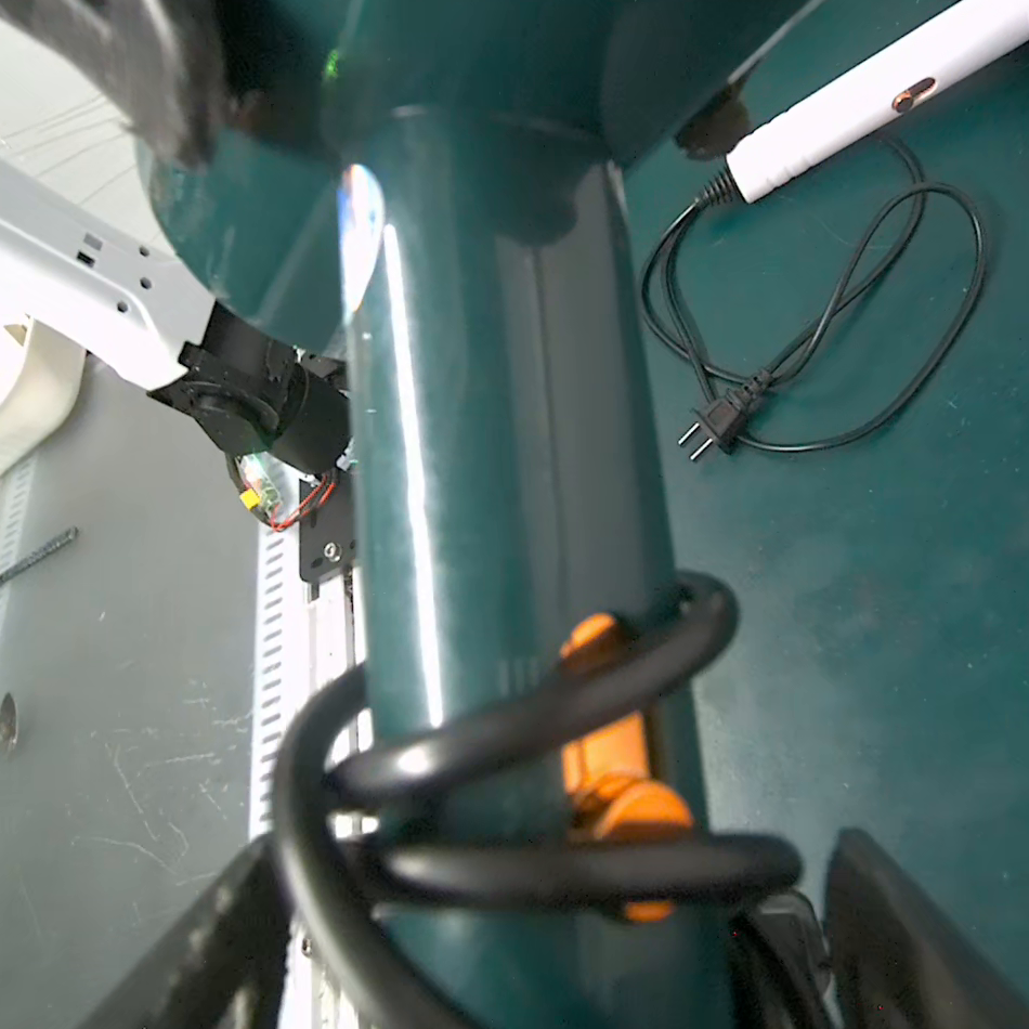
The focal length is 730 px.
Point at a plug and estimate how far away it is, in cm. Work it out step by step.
Location: (726, 417)
Opposite edges: (695, 460), (743, 385)
Apparent size = √((743 − 695)² + (460 − 385)²) = 89 px
True size ≈ 4.7 cm
Distance from the camera = focal length × true size ÷ apparent size = 730 × 4.7 ÷ 89 = 38.6 cm
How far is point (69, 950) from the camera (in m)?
0.49
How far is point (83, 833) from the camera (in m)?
0.53
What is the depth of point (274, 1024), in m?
0.08
